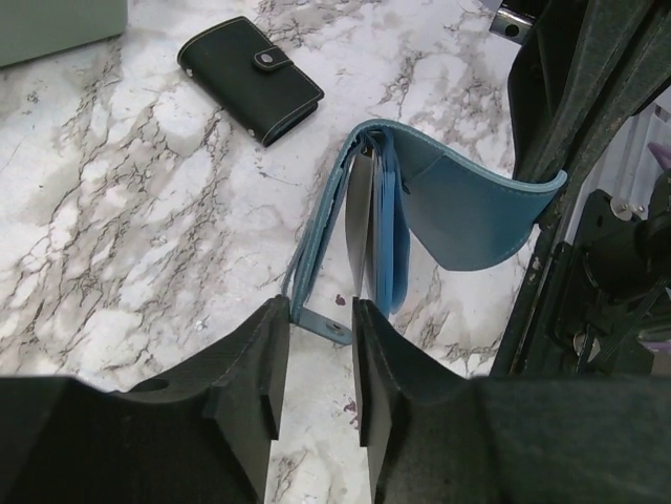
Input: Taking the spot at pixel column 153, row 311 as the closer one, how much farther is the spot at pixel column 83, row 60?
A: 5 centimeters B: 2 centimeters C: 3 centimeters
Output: A
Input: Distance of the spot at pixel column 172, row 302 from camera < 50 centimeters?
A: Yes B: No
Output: A
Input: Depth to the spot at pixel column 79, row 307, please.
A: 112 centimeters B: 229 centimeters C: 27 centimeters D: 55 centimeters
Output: C
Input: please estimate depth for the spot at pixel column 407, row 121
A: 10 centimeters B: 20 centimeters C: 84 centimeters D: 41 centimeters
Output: D
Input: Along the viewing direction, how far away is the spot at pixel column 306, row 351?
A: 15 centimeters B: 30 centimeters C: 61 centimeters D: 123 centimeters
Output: B
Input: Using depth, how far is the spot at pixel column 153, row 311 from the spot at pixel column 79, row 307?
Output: 5 centimeters
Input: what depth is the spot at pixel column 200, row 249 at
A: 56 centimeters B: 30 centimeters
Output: B
